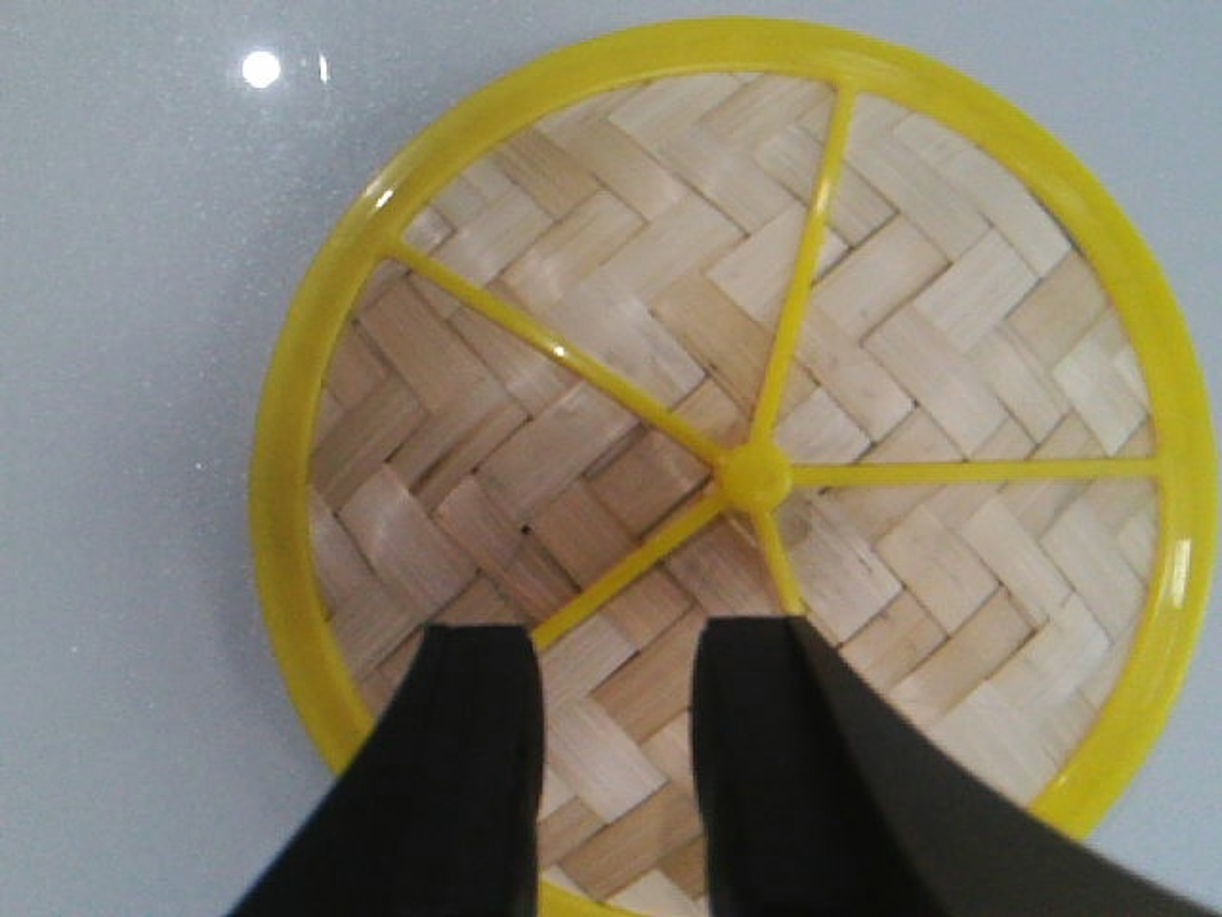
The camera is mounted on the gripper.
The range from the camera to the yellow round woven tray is 0.200 meters.
